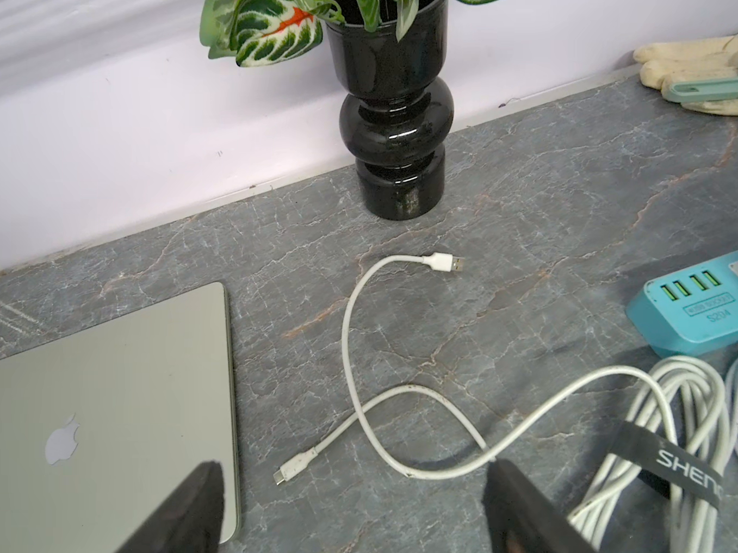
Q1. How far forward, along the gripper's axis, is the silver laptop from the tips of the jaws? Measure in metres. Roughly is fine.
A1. approx. 0.16 m

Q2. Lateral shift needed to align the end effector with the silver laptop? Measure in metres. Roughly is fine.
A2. left by 0.24 m

